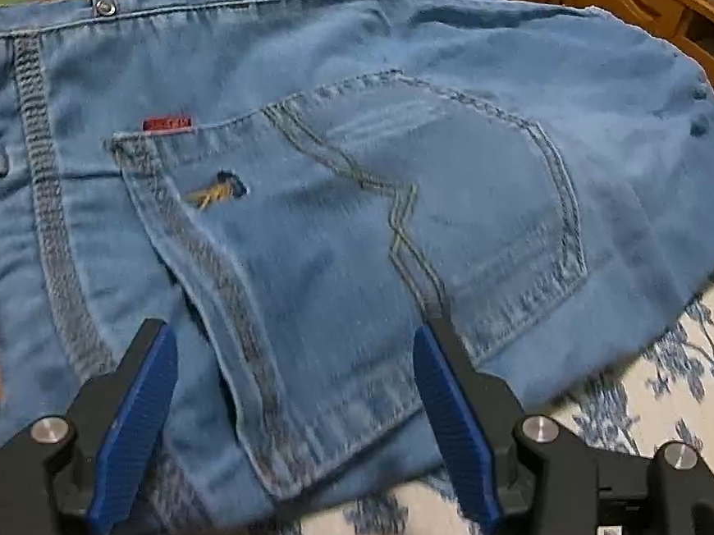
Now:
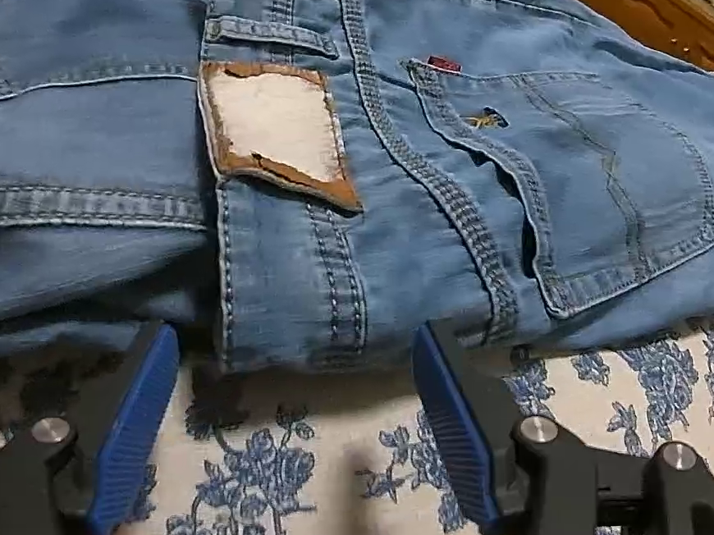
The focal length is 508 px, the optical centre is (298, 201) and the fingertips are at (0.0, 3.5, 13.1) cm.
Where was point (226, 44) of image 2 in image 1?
out of view
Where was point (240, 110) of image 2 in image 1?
out of view
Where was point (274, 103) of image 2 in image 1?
out of view
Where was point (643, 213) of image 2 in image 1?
[453, 280]
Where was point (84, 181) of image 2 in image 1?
out of view
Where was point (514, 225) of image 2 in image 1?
[211, 377]
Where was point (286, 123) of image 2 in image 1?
out of view
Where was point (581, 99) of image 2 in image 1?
[367, 117]
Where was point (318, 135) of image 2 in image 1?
out of view
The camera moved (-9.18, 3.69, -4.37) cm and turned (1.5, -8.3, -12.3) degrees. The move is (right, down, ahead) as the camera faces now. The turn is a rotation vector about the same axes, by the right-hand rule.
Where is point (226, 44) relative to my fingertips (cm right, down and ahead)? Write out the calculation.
In image 1: out of view, so can't triangulate
Depth ≈ 19.3 cm
Right of the camera ≈ -2.9 cm
Down from the camera ≈ -6.2 cm
From the fingertips = (right, down, depth) − fingertips = (-2.9, -6.2, 19.3) − (0.0, 3.5, 13.1) = (-2.9, -9.7, 6.2) cm
Between the fingers? no
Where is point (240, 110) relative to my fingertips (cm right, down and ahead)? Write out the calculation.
In image 1: out of view, so can't triangulate
Depth ≈ 16.6 cm
Right of the camera = (x − centre x) × depth ÷ focal length = (240 − 298) × 16.6 ÷ 508 = -1.9 cm
Down from the camera = (y − centre y) × depth ÷ focal length = (110 − 201) × 16.6 ÷ 508 = -3.0 cm
From the fingertips = (right, down, depth) − fingertips = (-1.9, -3.0, 16.6) − (0.0, 3.5, 13.1) = (-1.9, -6.5, 3.5) cm
Between the fingers? no
